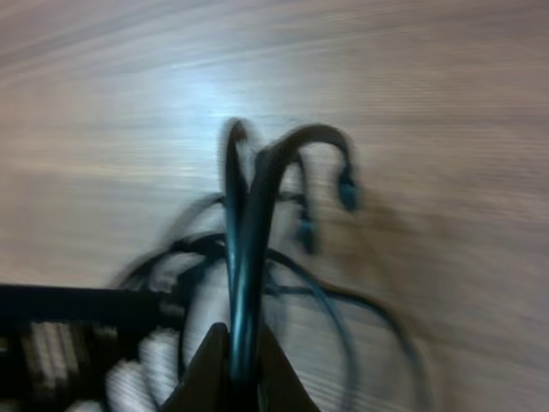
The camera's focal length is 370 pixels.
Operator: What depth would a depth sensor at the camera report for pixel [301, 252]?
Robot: 27.2 cm
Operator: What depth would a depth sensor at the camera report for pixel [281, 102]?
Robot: 27.4 cm
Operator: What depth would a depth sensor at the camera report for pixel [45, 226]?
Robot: 39.6 cm
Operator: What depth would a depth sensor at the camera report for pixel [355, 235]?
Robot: 25.6 cm
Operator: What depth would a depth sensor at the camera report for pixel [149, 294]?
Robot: 14.9 cm
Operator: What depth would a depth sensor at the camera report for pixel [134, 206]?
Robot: 33.8 cm
